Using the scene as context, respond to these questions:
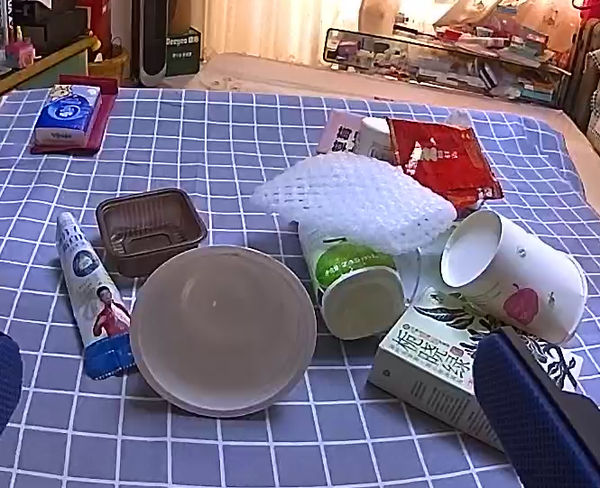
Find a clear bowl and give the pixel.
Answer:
(225, 331)

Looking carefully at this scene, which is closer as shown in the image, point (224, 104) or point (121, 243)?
point (121, 243)

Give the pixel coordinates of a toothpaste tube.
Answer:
(92, 295)

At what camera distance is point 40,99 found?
0.567 meters

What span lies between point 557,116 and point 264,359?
2565mm

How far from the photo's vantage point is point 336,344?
1.142 ft

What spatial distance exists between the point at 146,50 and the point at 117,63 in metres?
0.192

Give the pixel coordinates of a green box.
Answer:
(435, 372)

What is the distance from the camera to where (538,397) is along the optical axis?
0.088 meters

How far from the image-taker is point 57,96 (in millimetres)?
519

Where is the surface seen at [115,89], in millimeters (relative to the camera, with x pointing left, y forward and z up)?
(202, 571, 168)

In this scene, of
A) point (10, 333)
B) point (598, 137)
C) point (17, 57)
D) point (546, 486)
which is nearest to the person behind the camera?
point (546, 486)

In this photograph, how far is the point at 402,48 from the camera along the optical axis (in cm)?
268.0

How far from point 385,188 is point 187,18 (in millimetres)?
2815

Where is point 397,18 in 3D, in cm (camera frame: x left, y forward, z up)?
(-55.4, 282.9, 121.1)

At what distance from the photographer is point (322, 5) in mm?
2813

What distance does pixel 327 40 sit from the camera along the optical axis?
275.5 cm

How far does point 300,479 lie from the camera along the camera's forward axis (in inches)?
10.43

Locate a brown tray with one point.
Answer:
[152,232]

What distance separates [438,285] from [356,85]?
7.363 feet

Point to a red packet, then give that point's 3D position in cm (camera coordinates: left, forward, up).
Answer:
(444,155), at (-11.3, 42.0, 6.7)

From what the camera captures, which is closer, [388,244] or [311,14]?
[388,244]
